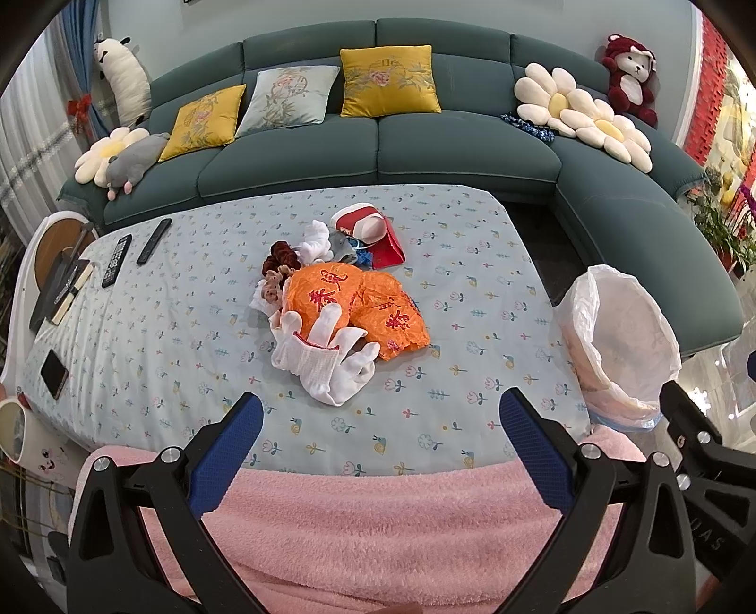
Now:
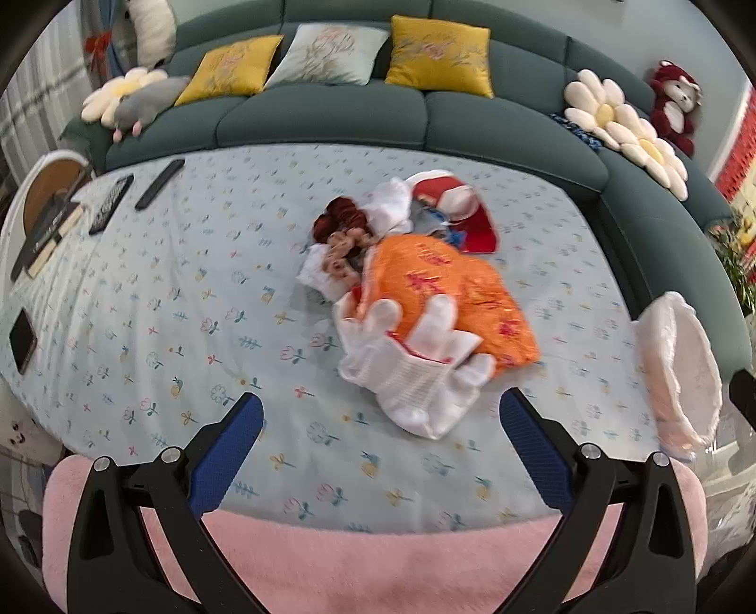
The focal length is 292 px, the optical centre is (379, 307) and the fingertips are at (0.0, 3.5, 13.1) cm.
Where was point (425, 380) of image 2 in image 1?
[324, 363]
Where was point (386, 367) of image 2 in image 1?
[295, 356]
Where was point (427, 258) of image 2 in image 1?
[327, 278]
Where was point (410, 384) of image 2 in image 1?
[315, 366]
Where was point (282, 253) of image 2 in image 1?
[243, 288]
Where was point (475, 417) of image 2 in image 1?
[372, 390]
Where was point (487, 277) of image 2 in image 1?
[385, 285]
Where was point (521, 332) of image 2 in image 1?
[409, 323]
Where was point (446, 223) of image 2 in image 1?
[357, 247]
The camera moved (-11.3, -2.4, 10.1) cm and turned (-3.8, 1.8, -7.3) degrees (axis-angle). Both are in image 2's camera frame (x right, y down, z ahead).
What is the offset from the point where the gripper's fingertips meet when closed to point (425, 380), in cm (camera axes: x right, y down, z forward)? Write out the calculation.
Same point in image 1: (324, 363)
Lens distortion: small
Corrected for the turn = (324, 363) rotated by (3.8, -1.8, 7.3) degrees = (310, 336)
Parallax in x = 310 − 425 = -115 px
Pixels from centre = 310 − 379 = -69 px
Depth = (focal length × move right − pixels from centre × move ahead) ÷ parallax = (292 × (-11.3) − (-69) × 10.1) ÷ (-115) = (-3299.6 − (-696.9)) ÷ (-115) = -2602.7 ÷ (-115) = 22.6 cm
Right of the camera ≈ 3.7 cm
Down from the camera ≈ 5.9 cm
Offset = (right, down, depth) − fingertips = (3.7, 5.9, 22.6) − (0.0, 3.5, 13.1) = (3.7, 2.4, 9.5) cm
Is that point where the fingertips would close? no
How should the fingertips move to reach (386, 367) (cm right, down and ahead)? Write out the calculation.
Same point in image 1: (295, 356)
Lens distortion: small
Corrected for the turn = (295, 356) rotated by (3.8, -1.8, 7.3) degrees = (281, 325)
Parallax in x = 281 − 386 = -105 px
Pixels from centre = 281 − 379 = -98 px
Depth = (focal length × move right − pixels from centre × move ahead) ÷ parallax = (292 × (-11.3) − (-98) × 10.1) ÷ (-105) = (-3299.6 − (-989.8)) ÷ (-105) = -2309.8 ÷ (-105) = 22.0 cm
Right of the camera = (x − centre x) × depth ÷ focal length = (386 − 379) × 22.0 ÷ 292 = 0.5 cm
Down from the camera = (y − centre y) × depth ÷ focal length = (367 − 307) × 22.0 ÷ 292 = 4.5 cm
Offset = (right, down, depth) − fingertips = (0.5, 4.5, 22.0) − (0.0, 3.5, 13.1) = (0.5, 1.0, 8.9) cm
Is that point where the fingertips would close? no
